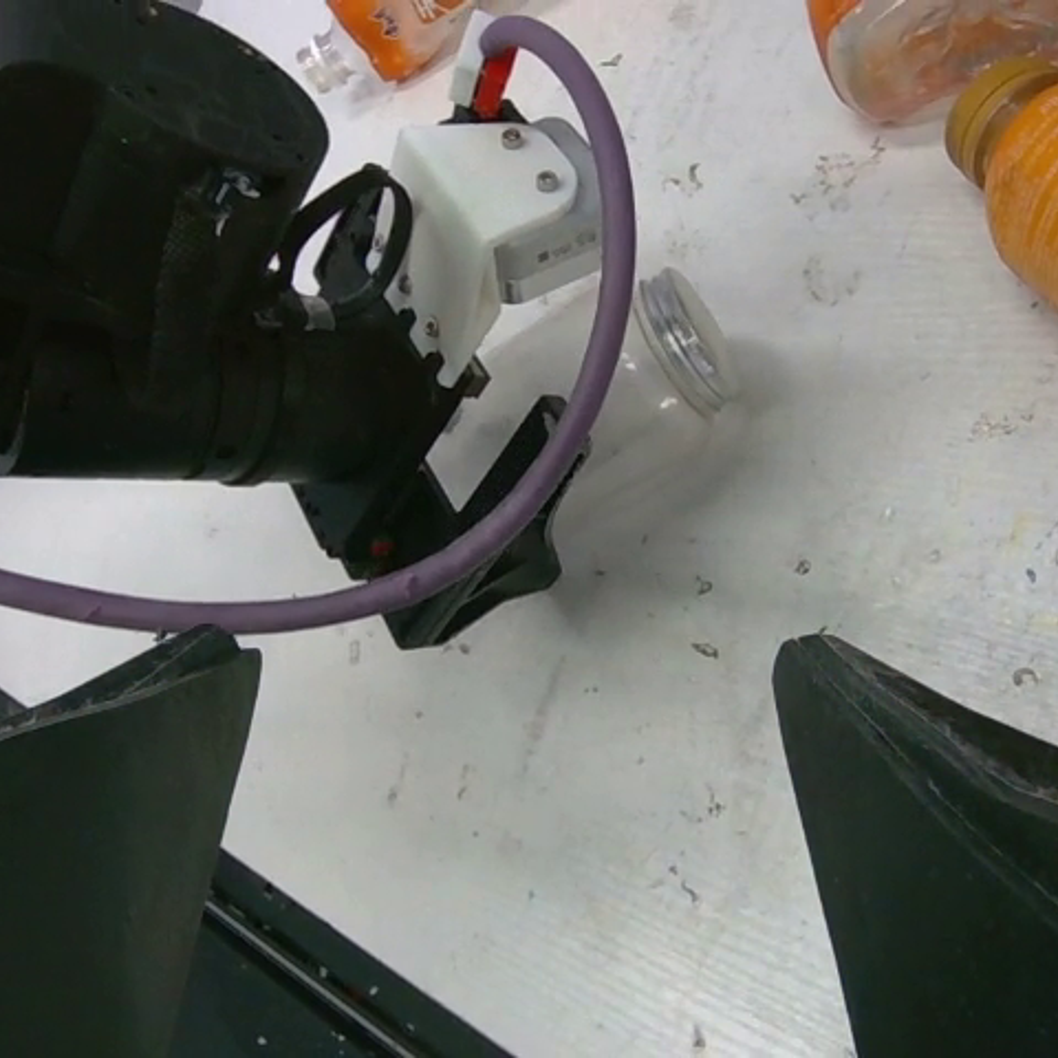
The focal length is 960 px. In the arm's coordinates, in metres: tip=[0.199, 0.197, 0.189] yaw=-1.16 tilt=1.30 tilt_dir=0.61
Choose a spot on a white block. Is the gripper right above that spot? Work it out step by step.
White block: pixel (486, 210)
Going straight down, the gripper lands at: (873, 769)
Error right in the picture ~ -0.038 m
Error up in the picture ~ 0.128 m
Picture right, in the arm's axes = (cos(yaw), sin(yaw)) = (cos(-1.16), sin(-1.16)) = (0.399, -0.917)
Picture up, in the arm's axes = (-sin(yaw), cos(yaw)) = (0.917, 0.399)
Move = error right * picture right + error up * picture up = -0.038 * (0.399, -0.917) + 0.128 * (0.917, 0.399) = (0.102, 0.086) m
New position = tip + move = (0.199, 0.197) + (0.102, 0.086) = (0.301, 0.283) m
Length of the move = sqrt(0.102**2 + 0.086**2) = 0.133 m
Lined up (within 0.02 m)? 0.133 >= 0.02, so no
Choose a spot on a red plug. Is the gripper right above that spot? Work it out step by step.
Red plug: pixel (494, 87)
Going straight down, the gripper lands at: (873, 769)
Error right in the picture ~ -0.036 m
Error up in the picture ~ 0.170 m
Picture right, in the arm's axes = (cos(yaw), sin(yaw)) = (cos(-1.16), sin(-1.16)) = (0.399, -0.917)
Picture up, in the arm's axes = (-sin(yaw), cos(yaw)) = (0.917, 0.399)
Move = error right * picture right + error up * picture up = -0.036 * (0.399, -0.917) + 0.170 * (0.917, 0.399) = (0.142, 0.101) m
New position = tip + move = (0.199, 0.197) + (0.142, 0.101) = (0.341, 0.298) m
Length of the move = sqrt(0.142**2 + 0.101**2) = 0.174 m
Lined up (within 0.02 m)? 0.174 >= 0.02, so no
